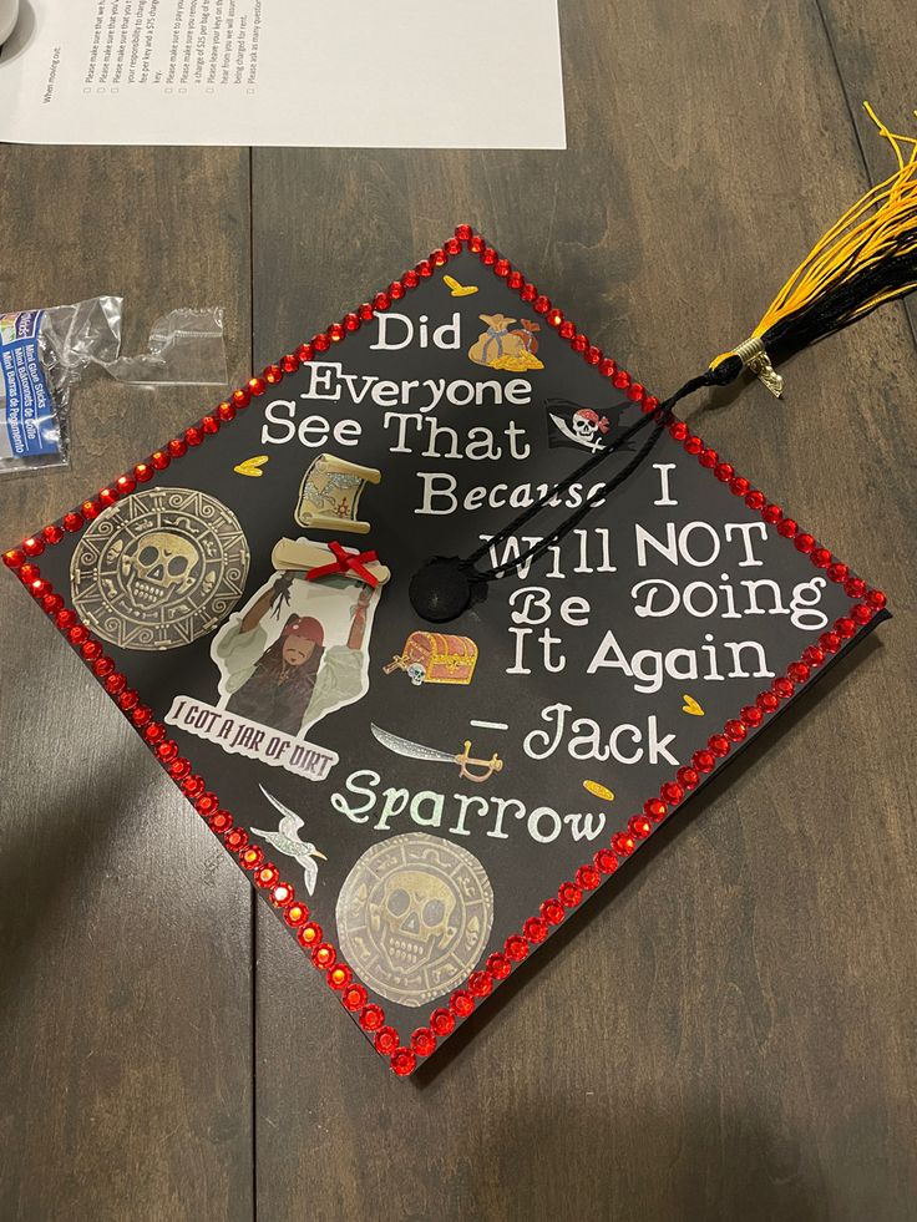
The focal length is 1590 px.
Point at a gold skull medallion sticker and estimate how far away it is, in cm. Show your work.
Location: (415, 917)
Opposite edges: (393, 1000), (435, 836)
Apparent size = √((435 - 393)² + (1000 - 836)²) = 169 px
Real size ≈ 6.2 cm
Depth = focal length · real size / apparent size = 1590 · 6.2 / 169 = 58.3 cm
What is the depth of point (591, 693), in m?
0.612
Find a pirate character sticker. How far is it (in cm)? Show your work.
Location: (288, 662)
Opposite edges: (238, 754), (350, 557)
Apparent size = √((350 - 238)² + (754 - 557)²) = 227 px
Real size ≈ 8.7 cm
Depth = focal length · real size / apparent size = 1590 · 8.7 / 227 = 60.9 cm
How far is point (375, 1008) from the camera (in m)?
0.568
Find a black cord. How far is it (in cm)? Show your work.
Location: (470, 584)
Opposite edges: (418, 612), (739, 360)
Apparent size = √((739 - 418)² + (612 - 360)²) = 408 px
Real size ≈ 16.1 cm
Depth = focal length · real size / apparent size = 1590 · 16.1 / 408 = 62.7 cm
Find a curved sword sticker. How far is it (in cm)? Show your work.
Location: (440, 755)
Opposite edges: (373, 735), (500, 771)
Apparent size = √((500 - 373)² + (771 - 735)²) = 132 px
Real size ≈ 5.0 cm
Depth = focal length · real size / apparent size = 1590 · 5.0 / 132 = 60.2 cm
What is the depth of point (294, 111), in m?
0.740
